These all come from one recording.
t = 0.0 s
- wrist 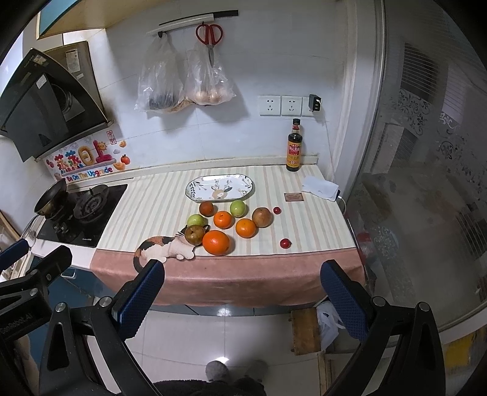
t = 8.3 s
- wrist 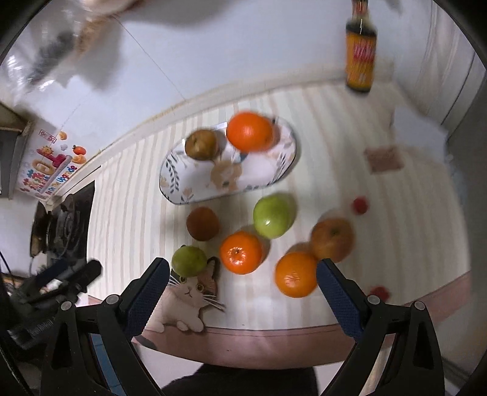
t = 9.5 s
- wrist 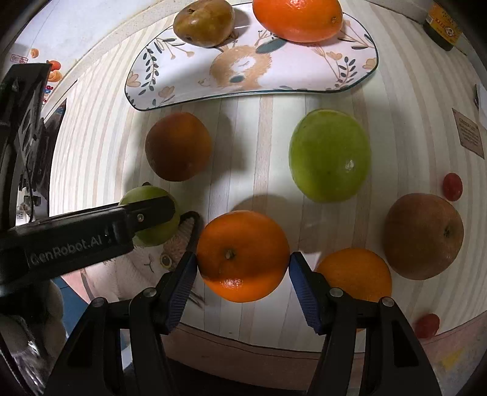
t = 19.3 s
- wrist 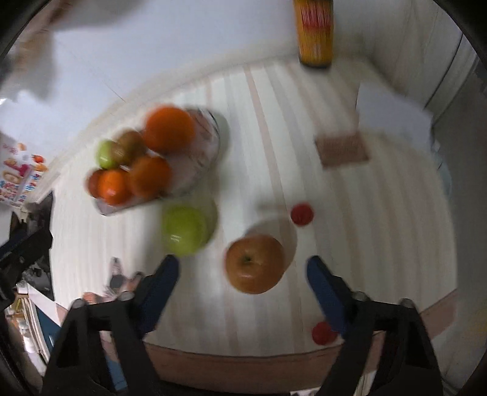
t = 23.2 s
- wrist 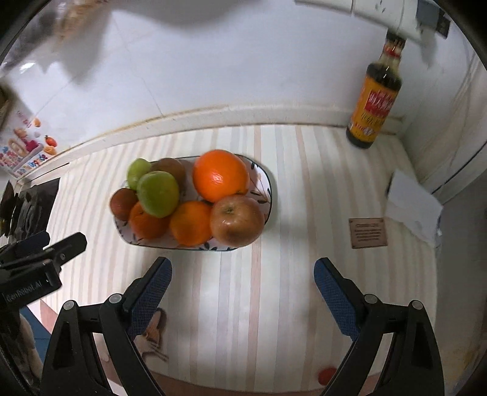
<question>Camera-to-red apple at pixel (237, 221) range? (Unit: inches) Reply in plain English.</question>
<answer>7.5 inches from the camera.</answer>
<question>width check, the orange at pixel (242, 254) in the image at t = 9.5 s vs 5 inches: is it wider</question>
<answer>Nope</answer>
